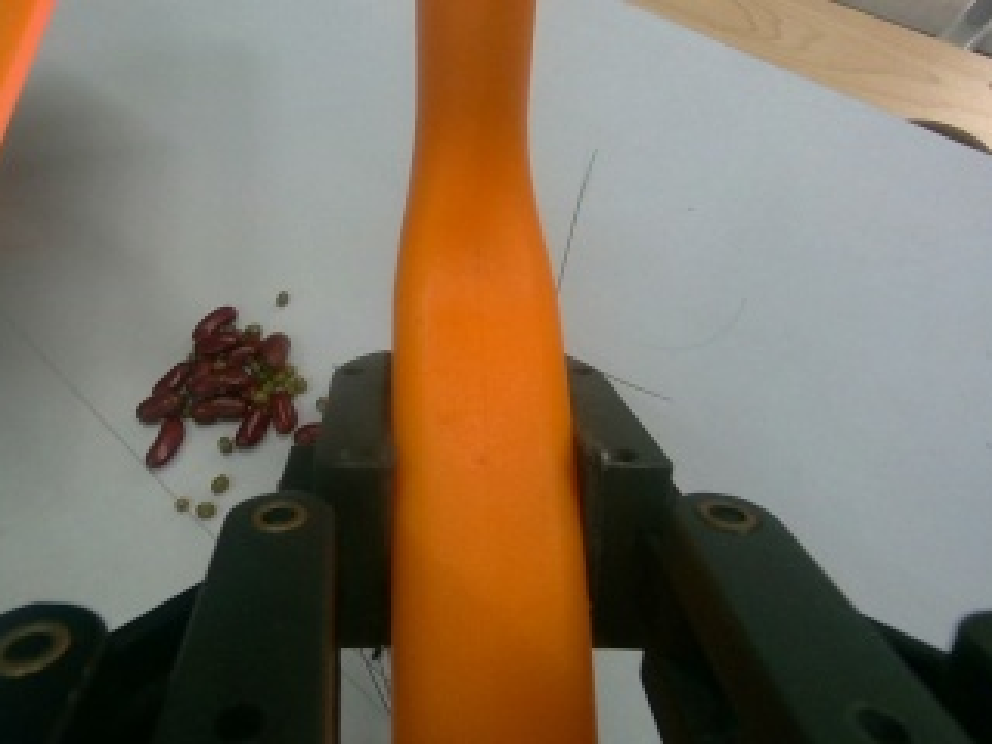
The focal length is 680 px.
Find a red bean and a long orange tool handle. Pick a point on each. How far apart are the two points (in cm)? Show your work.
Red bean: at (168, 441), depth ≈ 20.6 cm
Long orange tool handle: at (491, 609), depth ≈ 7.2 cm
Offset in the image plane ≈ 8.1 cm
Depth offset = 20.6 − 7.2 = 13.4 cm
Total distance = √(offset in the image plane² + depth offset²) = √(8.1² + 13.4²) = 15.7 cm
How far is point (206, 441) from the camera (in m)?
0.209
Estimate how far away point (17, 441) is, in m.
0.211
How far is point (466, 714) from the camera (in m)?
0.067
